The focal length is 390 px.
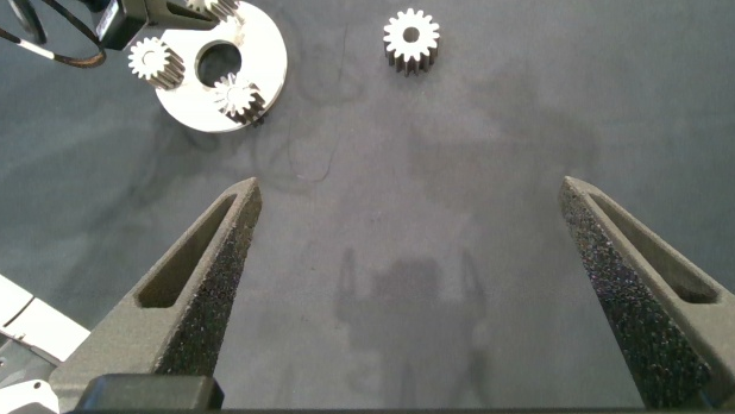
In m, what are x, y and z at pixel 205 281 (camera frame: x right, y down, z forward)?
(-0.036, 0.016, 0.085)

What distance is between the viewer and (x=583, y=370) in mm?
327

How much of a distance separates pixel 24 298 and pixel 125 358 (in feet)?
1.476

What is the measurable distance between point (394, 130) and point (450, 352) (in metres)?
0.210

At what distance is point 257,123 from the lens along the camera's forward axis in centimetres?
38.2

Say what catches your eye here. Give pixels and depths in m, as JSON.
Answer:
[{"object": "disc", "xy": [268, 46], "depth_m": 0.380}, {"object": "larger gear", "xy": [412, 37], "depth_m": 0.356}]

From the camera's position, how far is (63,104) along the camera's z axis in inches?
16.17

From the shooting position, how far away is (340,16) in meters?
0.385

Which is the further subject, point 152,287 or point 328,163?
point 328,163

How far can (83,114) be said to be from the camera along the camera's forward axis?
407 millimetres

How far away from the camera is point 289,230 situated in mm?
368

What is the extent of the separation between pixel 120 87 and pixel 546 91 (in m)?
0.427

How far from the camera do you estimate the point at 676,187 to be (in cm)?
33.5

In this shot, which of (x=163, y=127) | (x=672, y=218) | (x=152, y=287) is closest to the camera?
(x=152, y=287)

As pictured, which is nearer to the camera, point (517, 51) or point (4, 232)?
point (517, 51)

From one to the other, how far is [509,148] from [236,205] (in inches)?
11.92

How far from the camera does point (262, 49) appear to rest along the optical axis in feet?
1.248

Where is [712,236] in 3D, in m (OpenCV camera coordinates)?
(0.301, 0.025, 0.328)
